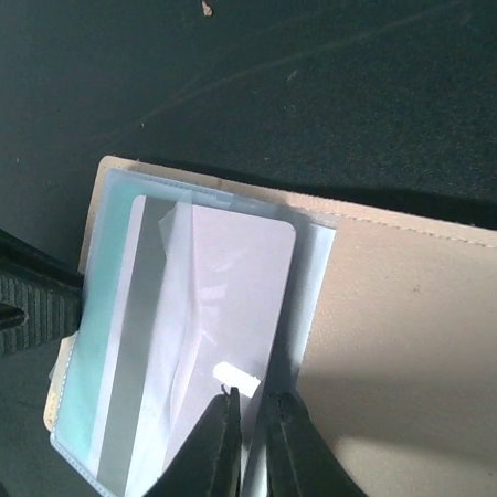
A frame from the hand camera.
<question>If this shot were printed on clear film and looked at from the front, would the pale striped credit card located at 223,287 appear on the left or right of the teal card located at 106,298?</question>
<answer>Right.</answer>
<question>Between the teal card located at 106,298 and the pale striped credit card located at 223,287, which has the larger pixel column number, counting from the image's left edge: the pale striped credit card located at 223,287 or the teal card located at 106,298?</question>
<answer>The pale striped credit card.</answer>
